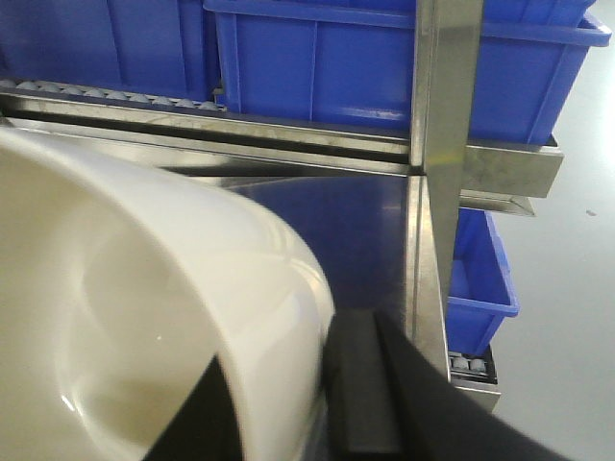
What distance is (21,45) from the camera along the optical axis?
2.330ft

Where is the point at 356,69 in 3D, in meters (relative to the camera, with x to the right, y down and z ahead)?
(0.066, -0.182, 0.599)

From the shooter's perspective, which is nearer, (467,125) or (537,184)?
(467,125)

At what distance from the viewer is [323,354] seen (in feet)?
0.35

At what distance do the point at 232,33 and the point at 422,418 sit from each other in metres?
0.59

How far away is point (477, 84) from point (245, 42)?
0.29m

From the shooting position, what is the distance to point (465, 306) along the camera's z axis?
892 mm

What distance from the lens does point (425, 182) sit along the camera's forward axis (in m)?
0.56

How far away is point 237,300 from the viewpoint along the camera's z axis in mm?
84

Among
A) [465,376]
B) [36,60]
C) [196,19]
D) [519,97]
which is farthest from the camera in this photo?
[465,376]

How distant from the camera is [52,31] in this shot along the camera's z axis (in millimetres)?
685

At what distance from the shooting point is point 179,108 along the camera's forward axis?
0.65 metres

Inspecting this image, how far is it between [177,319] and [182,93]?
24.02 inches

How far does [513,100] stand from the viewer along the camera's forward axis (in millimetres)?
580

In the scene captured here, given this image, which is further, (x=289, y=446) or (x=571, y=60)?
(x=571, y=60)

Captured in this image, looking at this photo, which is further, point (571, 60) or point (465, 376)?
point (465, 376)

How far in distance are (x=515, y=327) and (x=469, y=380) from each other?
0.43 metres

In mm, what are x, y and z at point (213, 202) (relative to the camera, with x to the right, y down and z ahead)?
(-21, -3, 112)

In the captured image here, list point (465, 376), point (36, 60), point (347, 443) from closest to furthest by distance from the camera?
point (347, 443)
point (36, 60)
point (465, 376)

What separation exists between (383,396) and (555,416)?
1.21 metres

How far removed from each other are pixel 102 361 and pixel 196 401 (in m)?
0.10

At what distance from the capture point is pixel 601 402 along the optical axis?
42.81 inches

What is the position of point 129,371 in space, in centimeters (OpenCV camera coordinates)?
(-5.9, 5.4, 16.4)
